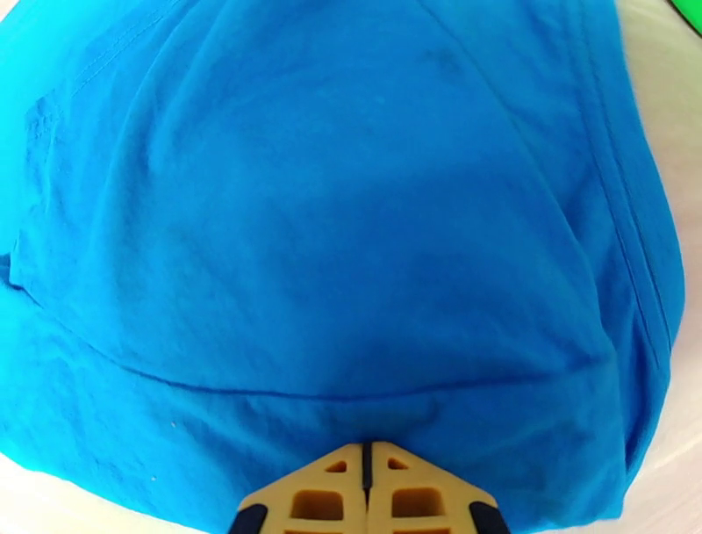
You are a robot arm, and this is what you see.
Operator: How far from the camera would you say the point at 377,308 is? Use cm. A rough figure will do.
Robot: 9 centimeters
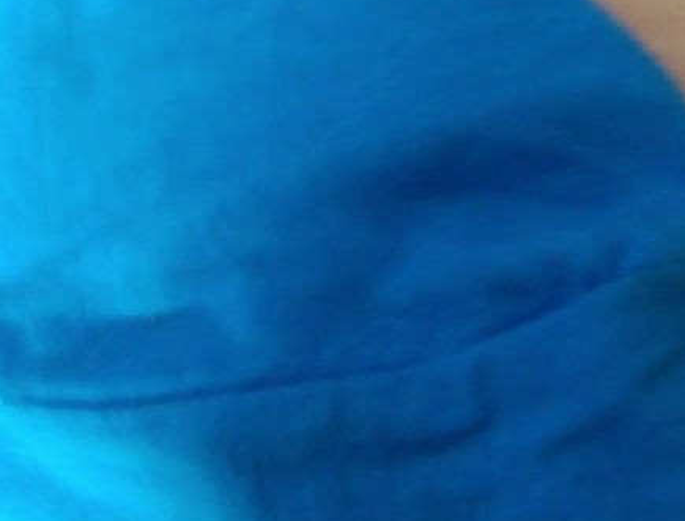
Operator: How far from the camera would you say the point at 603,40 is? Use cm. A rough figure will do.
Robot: 8 centimeters
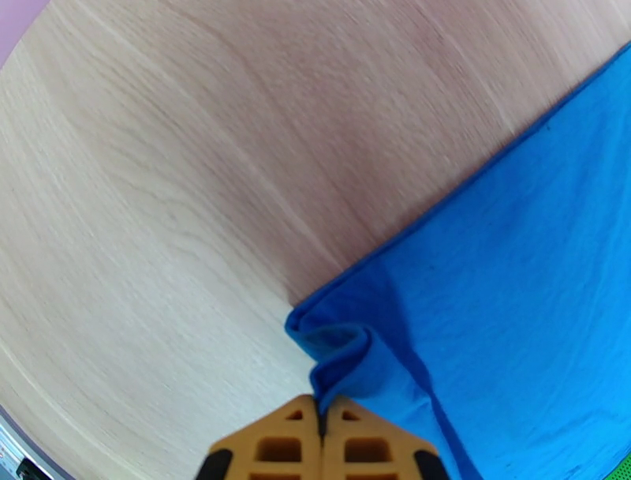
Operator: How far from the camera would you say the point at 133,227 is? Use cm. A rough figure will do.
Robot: 11 centimeters
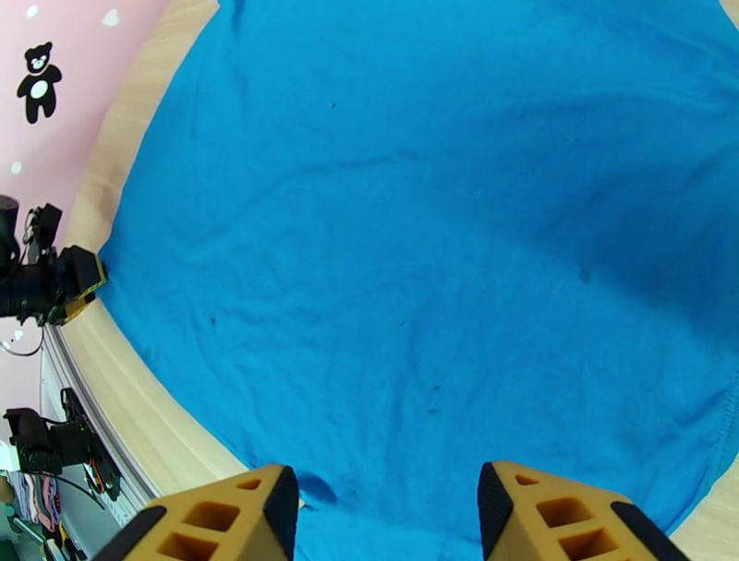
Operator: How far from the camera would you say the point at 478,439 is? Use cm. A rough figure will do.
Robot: 20 centimeters
